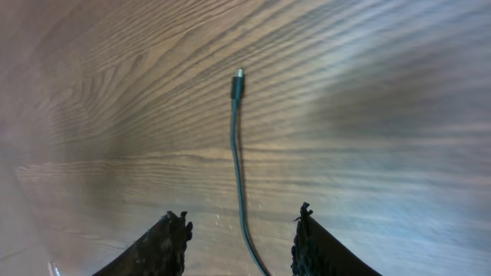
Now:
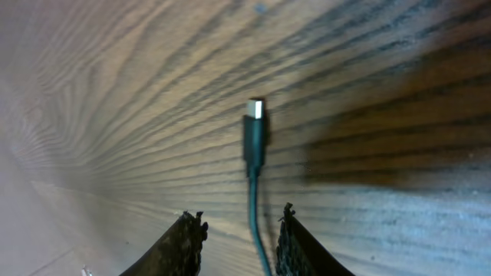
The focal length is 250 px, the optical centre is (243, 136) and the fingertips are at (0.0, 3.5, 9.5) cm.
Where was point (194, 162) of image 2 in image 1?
[200, 111]
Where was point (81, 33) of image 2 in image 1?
[138, 34]
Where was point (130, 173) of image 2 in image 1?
[148, 129]
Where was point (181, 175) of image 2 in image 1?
[189, 122]
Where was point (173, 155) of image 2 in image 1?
[187, 108]
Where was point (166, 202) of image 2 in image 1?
[172, 146]
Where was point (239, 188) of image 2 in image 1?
[226, 122]
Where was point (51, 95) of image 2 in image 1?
[89, 76]
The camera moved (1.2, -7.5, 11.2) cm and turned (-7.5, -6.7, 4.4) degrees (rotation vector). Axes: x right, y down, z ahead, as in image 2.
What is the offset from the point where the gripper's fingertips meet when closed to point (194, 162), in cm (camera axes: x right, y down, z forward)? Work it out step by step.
In image 1: (200, 111)
Lens distortion: small
With the camera's turn undone = (200, 111) rotated by (7.5, 6.7, -4.4) degrees = (226, 80)
Disparity in y = 80 - 162 = -82 px
Pixels from centre = 80 - 136 = -56 px
Depth = (focal length · move down - pixels from centre · move ahead) / disparity = (250 · (-7.5) - (-56) · 11.2) / (-82) = (-1875 - (-627.2)) / (-82) = -1247.8 / (-82) = 15.2 cm
Right of the camera = (x - centre x) · depth / focal length = (194 - 243) · 15.2 / 250 = -3.0 cm
Down from the camera = (y - centre y) · depth / focal length = (162 - 136) · 15.2 / 250 = 1.6 cm
Offset = (right, down, depth) - fingertips = (-3.0, 1.6, 15.2) - (0.0, 3.5, 9.5) = (-3.0, -1.9, 5.7) cm
Would the fingertips close on that exact spot? no
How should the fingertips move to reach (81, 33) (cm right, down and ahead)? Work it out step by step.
In image 1: (138, 34)
Lens distortion: small
With the camera's turn undone = (138, 34) rotated by (7.5, 6.7, -4.4) degrees = (157, 7)
Disparity in x = 157 - 81 = 76 px
Pixels from centre = 157 - 243 = -86 px
Depth = (focal length · move right - pixels from centre · move ahead) / disparity = (250 · 1.2 - (-86) · 11.2) / 76 = (300 - (-963.2)) / 76 = 1263.2 / 76 = 16.6 cm
Right of the camera ≈ -10.9 cm
Down from the camera ≈ -7.0 cm
Offset = (right, down, depth) - fingertips = (-10.9, -7.0, 16.6) - (0.0, 3.5, 9.5) = (-10.9, -10.5, 7.1) cm
Would the fingertips close on that exact spot? no
